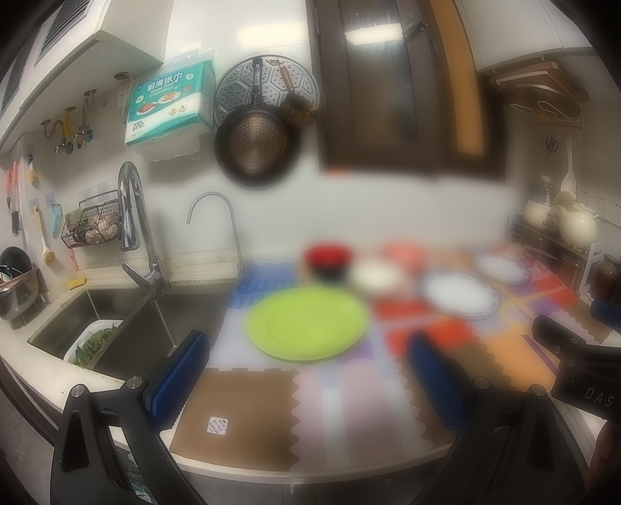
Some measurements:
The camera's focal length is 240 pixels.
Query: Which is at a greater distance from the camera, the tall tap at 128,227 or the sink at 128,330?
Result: the sink
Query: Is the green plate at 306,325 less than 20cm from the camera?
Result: no
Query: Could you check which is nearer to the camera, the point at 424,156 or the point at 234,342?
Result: the point at 234,342
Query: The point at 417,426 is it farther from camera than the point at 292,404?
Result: no
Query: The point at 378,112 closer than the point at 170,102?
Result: no
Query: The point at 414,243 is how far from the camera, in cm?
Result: 64.7cm
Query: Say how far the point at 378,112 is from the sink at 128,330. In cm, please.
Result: 87.7cm
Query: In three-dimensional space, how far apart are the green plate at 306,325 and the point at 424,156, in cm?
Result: 52.4cm
